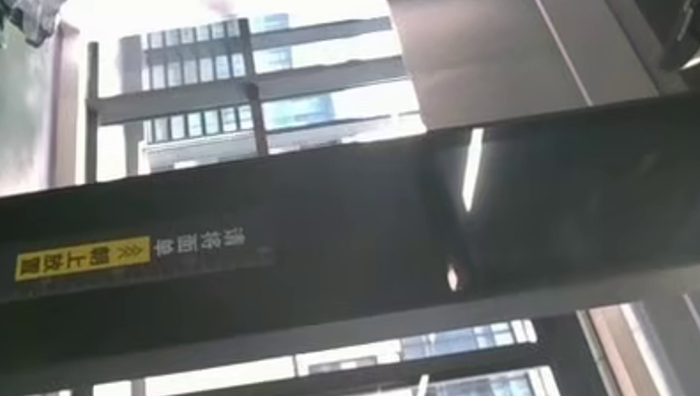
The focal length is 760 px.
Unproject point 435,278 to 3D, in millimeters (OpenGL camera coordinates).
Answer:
(53, -52, -485)

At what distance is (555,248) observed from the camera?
19.65 inches

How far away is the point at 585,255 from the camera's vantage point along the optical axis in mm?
496

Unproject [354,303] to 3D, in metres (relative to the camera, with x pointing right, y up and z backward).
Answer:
(0.002, -0.066, -0.476)

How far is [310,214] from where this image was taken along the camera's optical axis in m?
0.509

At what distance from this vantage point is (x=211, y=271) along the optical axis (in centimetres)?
48.4

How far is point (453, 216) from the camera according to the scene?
51.0 centimetres

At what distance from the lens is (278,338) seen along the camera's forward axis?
1.531 feet

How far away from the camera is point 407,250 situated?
49.5 centimetres

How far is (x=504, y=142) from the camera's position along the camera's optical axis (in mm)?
543

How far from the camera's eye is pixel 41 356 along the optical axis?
44.9cm
